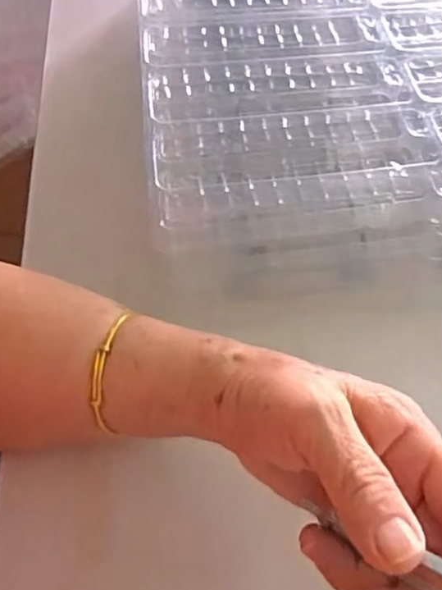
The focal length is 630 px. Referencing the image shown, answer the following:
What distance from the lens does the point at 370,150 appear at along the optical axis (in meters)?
0.39

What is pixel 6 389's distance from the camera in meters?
0.37

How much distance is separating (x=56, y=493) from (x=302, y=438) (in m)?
0.17

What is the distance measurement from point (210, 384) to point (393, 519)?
0.372 ft

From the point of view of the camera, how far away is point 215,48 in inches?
17.51

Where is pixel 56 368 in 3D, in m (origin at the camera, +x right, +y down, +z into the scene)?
(-0.087, 0.036, 0.360)

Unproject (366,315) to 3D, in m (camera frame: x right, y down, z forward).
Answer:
(0.100, 0.011, 0.426)

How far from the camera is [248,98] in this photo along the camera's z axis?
41.4cm

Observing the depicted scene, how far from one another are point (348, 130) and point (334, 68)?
0.06 meters

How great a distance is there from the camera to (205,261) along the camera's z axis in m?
0.40

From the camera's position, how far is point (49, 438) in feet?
1.23

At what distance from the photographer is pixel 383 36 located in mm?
442

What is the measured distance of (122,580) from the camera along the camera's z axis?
0.36 metres

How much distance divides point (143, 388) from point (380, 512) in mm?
143

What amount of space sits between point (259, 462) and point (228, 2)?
1.145 ft

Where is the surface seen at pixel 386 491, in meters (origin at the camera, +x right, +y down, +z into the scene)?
(0.064, 0.072, 0.249)

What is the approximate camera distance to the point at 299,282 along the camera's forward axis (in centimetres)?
41.8
